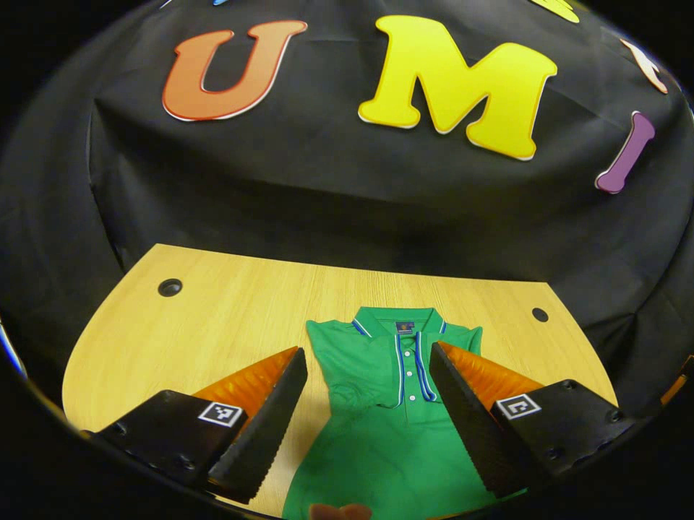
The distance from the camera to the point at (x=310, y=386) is 262 millimetres.
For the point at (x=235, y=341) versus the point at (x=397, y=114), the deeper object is the point at (x=235, y=341).
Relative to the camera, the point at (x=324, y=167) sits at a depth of 325 millimetres.
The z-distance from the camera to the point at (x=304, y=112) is 268 millimetres.
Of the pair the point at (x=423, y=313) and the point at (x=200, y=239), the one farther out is the point at (x=200, y=239).
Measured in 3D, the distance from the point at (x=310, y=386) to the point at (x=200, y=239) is 398 millimetres.
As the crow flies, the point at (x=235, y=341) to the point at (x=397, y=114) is 447 millimetres.
